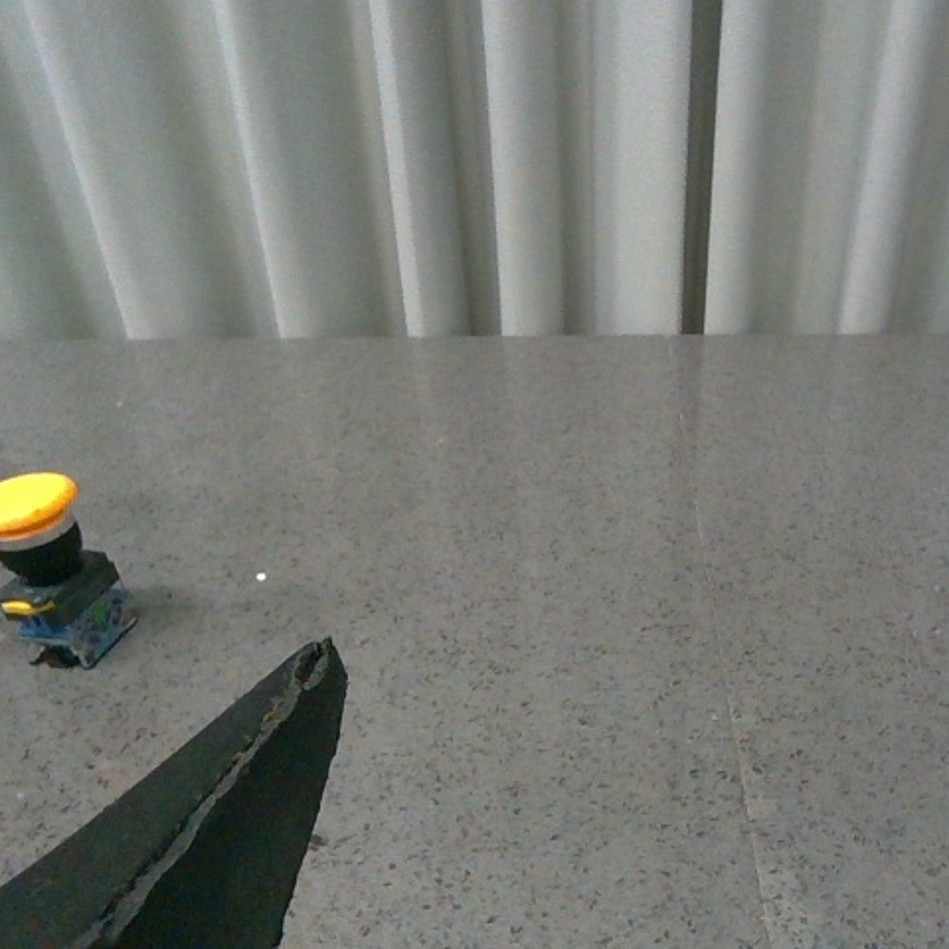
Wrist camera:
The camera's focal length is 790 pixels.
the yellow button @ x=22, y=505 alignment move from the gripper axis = Left by 22 cm; down by 9 cm.
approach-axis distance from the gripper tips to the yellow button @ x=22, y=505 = 18 cm.
